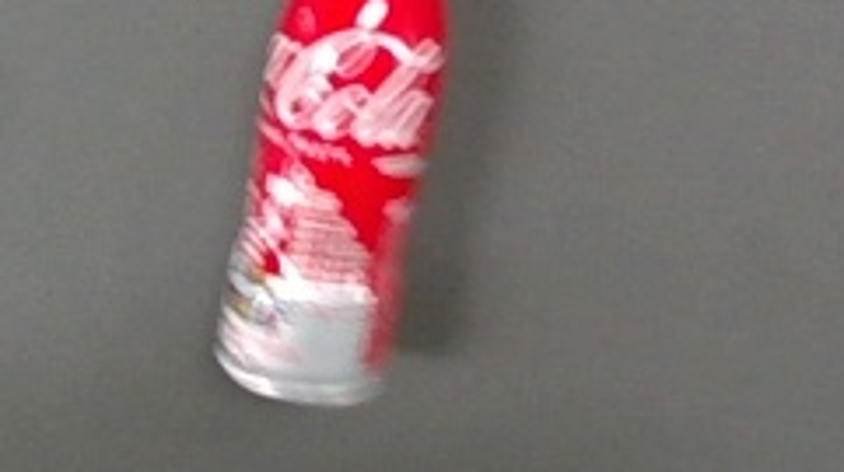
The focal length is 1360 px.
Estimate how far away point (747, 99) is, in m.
0.44
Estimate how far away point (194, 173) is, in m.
0.44
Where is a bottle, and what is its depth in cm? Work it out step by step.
Pixel: (355, 68)
Edges: (262, 79), (435, 111)
Size in the image = sqrt((435 - 262)**2 + (111 - 79)**2) = 176 px
Physical size ~ 5.1 cm
Distance from the camera = focal length * physical size / size in the image = 1360 * 5.1 / 176 = 39.4 cm
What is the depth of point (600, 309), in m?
0.45
